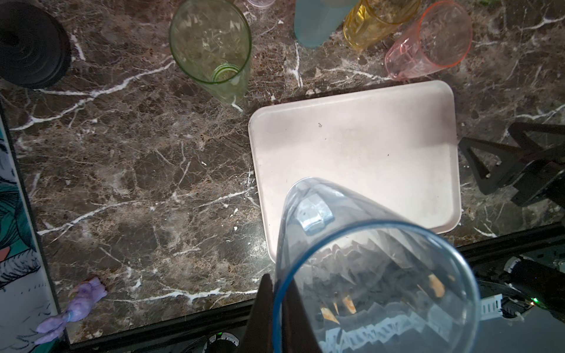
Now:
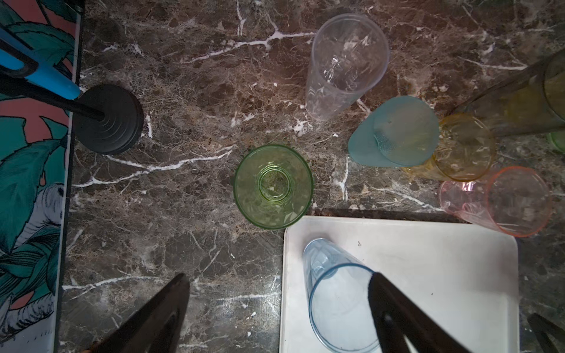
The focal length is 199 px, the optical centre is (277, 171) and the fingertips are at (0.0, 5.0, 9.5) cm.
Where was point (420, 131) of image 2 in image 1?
out of view
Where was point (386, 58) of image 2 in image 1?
out of view
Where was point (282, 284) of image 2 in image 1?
[256, 178]
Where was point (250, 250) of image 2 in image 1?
[220, 154]
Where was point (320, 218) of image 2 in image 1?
[278, 107]
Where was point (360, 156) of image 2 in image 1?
[304, 29]
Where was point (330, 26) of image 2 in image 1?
out of view
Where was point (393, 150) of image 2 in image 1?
out of view
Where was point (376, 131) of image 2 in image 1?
out of view
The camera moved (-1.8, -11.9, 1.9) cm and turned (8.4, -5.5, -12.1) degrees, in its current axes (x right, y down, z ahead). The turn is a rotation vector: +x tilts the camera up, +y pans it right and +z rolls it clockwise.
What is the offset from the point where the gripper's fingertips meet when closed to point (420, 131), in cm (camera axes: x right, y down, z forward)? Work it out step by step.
Match in image 1: out of view, so can't triangulate
Depth by eye ≈ 23.3 cm
Right of the camera ≈ 16.8 cm
Down from the camera ≈ -4.4 cm
From the fingertips = (right, down, depth) − fingertips = (16.8, -4.4, 23.3) − (0.0, 5.0, 9.5) = (16.8, -9.4, 13.8) cm
Between the fingers? no
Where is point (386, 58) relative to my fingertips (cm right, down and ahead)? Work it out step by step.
Match in image 1: out of view, so can't triangulate
Depth by eye ≈ 21.2 cm
Right of the camera ≈ 11.7 cm
Down from the camera ≈ -11.3 cm
From the fingertips = (right, down, depth) − fingertips = (11.7, -11.3, 21.2) − (0.0, 5.0, 9.5) = (11.7, -16.3, 11.7) cm
Between the fingers? no
